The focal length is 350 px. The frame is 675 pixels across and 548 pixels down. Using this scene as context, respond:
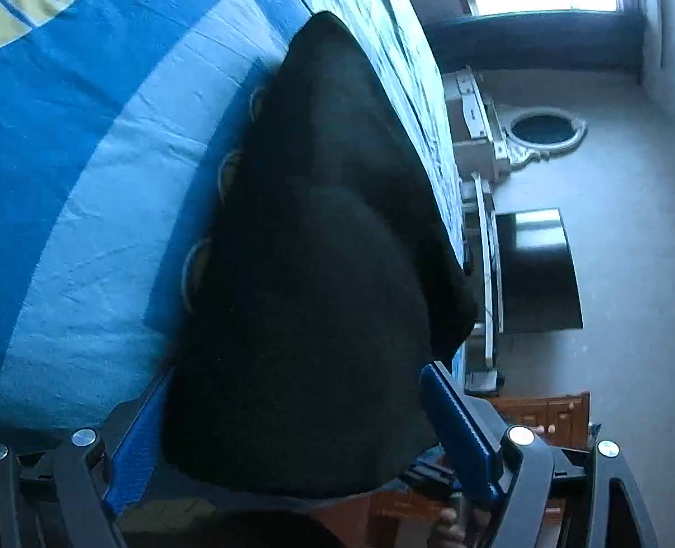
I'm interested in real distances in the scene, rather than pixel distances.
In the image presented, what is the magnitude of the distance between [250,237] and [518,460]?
0.105 m

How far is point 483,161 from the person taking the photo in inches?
87.48

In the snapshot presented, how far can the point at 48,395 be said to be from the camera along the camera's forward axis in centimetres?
6.0

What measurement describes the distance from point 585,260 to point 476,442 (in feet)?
7.808

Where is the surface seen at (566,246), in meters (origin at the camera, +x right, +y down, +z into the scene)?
(1.383, -0.159, 1.719)

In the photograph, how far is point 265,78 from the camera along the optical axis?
0.524 feet

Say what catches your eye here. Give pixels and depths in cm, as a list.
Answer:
- dark screen (536, 270): 174.4 cm
- blue bedsheet (22, 180): 5.6 cm

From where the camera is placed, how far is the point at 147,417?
3.00 inches

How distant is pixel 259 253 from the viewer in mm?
113

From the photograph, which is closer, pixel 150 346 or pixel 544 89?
pixel 150 346

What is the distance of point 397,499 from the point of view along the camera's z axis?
1.308 meters

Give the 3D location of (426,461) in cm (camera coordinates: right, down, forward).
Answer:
(11.3, 22.5, 36.2)

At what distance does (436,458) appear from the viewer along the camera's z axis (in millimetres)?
358

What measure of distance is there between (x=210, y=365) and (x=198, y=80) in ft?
0.365

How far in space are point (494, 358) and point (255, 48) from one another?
5.869ft

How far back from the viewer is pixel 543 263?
1743 mm

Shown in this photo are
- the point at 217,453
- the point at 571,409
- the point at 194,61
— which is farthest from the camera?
the point at 571,409

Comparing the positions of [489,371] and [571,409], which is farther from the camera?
[489,371]
